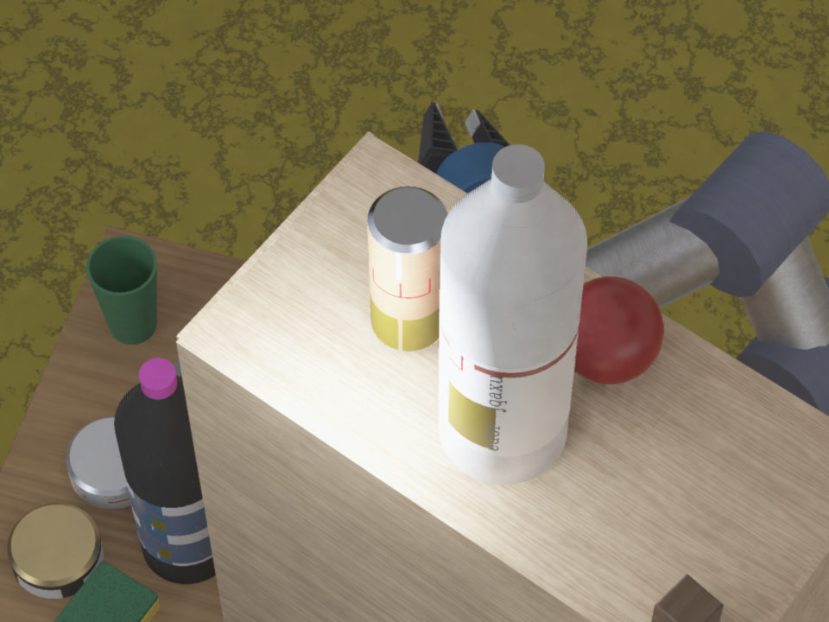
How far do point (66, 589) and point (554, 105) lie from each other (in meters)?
1.640

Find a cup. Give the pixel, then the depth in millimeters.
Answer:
(125, 287), 2343 millimeters

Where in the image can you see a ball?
[617,331]

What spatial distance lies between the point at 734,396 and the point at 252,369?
33.3cm

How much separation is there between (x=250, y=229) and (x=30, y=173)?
34.6 cm

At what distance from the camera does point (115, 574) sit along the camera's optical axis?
2190mm

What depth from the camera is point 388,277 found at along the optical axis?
5.224ft

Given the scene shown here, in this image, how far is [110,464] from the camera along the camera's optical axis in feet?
7.345

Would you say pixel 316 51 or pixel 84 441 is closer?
pixel 84 441

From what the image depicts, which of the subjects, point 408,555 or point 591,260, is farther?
point 591,260

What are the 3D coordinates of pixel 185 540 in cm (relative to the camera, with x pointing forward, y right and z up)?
(213.6, -20.4, -20.4)

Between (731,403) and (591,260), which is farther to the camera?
(591,260)

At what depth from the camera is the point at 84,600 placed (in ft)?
7.139

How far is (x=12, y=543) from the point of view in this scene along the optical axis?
2.196 metres

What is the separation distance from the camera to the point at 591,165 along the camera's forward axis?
3.577 metres

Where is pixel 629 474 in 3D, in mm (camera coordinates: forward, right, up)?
(1622, 145, -110)

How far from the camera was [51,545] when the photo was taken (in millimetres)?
2195

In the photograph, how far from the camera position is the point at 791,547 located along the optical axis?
5.229 feet

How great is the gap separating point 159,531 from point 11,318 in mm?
1373
